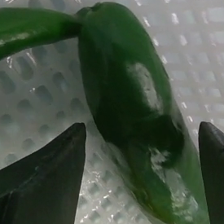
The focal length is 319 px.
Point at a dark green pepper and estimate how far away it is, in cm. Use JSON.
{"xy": [126, 97], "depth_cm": 11.7}
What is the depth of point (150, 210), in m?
0.145
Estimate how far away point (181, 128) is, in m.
0.133
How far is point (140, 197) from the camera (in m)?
0.143
